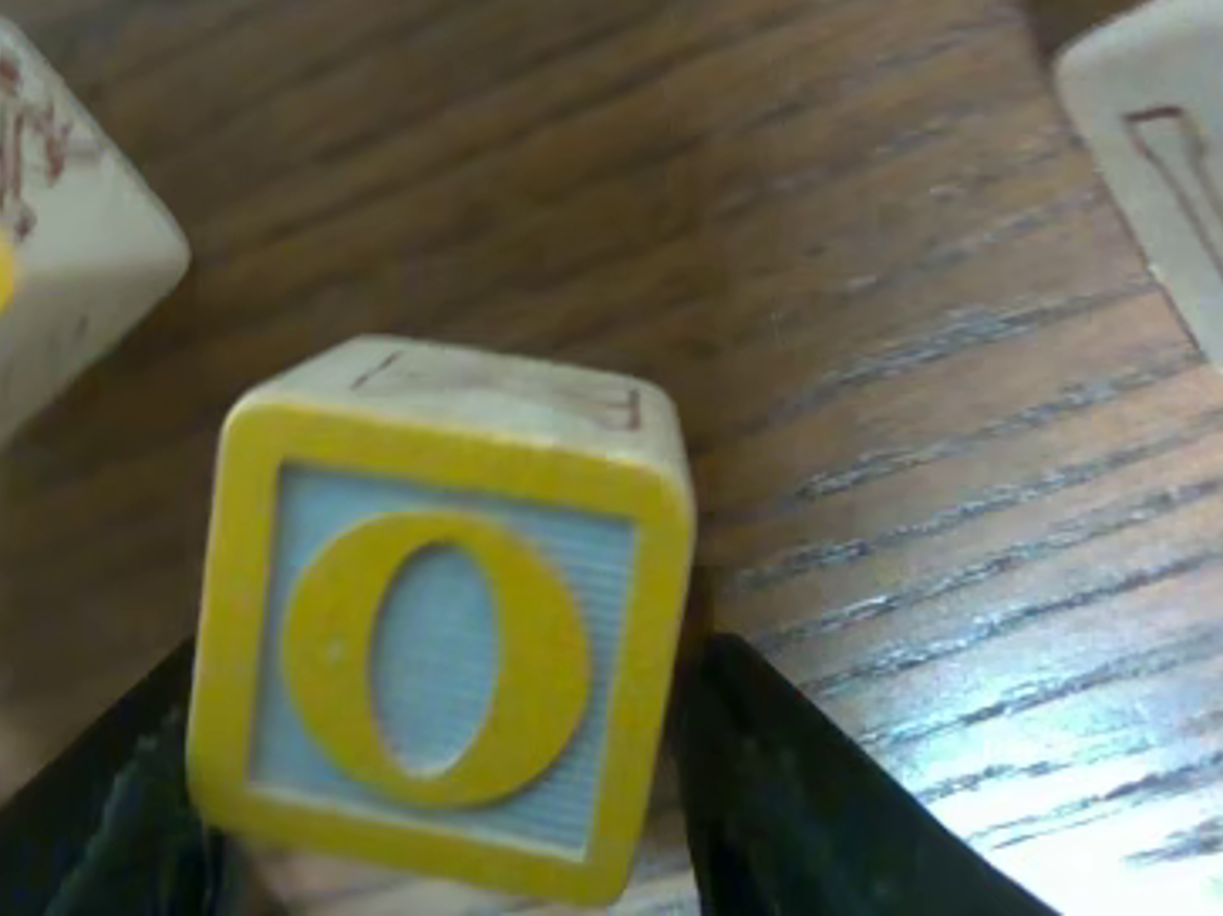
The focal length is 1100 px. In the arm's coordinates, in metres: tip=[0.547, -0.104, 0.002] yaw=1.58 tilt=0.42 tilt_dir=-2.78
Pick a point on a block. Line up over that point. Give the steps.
Block: at (449, 557)
Going straight down, the gripper lands at: (442, 697)
Gap right in the picture ~ 0.005 m
Gap up in the picture ~ 0.020 m
Picture right, in the arm's axes = (cos(yaw), sin(yaw)) = (cos(1.58), sin(1.58)) = (-0.009, 1.000)
Picture up, in the arm's axes = (-sin(yaw), cos(yaw)) = (-1.000, -0.009)
Move = gap right * picture right + gap up * picture up = 0.005 * (-0.009, 1.000) + 0.020 * (-1.000, -0.009) = (-0.020, 0.005) m
Target = tip + move = (0.547, -0.104) + (-0.020, 0.005) = (0.527, -0.099) m
Length of the move = sqrt((-0.020)**2 + 0.005**2) = 0.021 m
Lined up before moving (within 0.02 m)? 0.021 >= 0.02, so no
